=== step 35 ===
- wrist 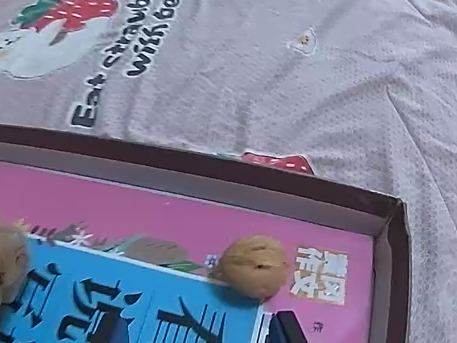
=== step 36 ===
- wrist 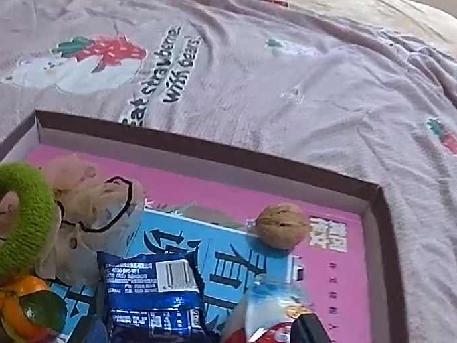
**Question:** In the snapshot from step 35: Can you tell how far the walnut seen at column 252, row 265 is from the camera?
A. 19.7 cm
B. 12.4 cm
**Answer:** A.

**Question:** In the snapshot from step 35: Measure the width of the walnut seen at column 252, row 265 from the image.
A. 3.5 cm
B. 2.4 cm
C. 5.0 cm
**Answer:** A.

